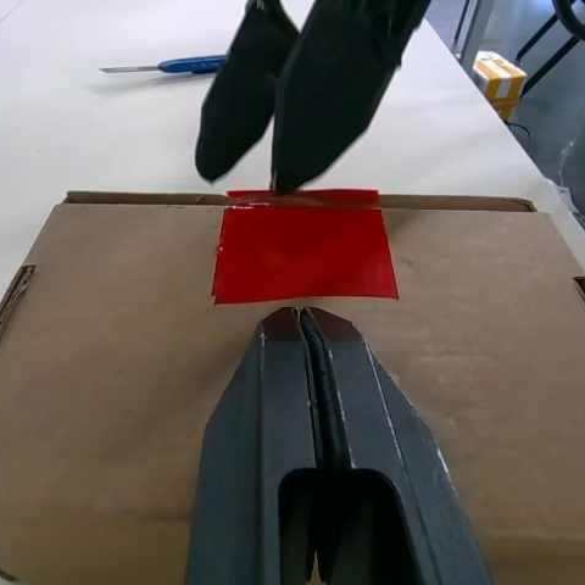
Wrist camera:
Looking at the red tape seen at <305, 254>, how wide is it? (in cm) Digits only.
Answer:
4.5
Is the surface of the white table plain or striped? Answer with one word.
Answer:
Plain
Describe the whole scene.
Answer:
A brown cardboard box lies on a white tabletop, with a red patch of tape across its far edge. Dark gripper fingers reach in from the bottom, and another pair of dark, pointed fingers comes down from the top. A blue-handled tool lies on the table behind the box, and a yellow and white box sits on the floor in the background.
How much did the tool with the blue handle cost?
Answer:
The photo doesn't show what the blue-handled tool cost, so I can't tell.
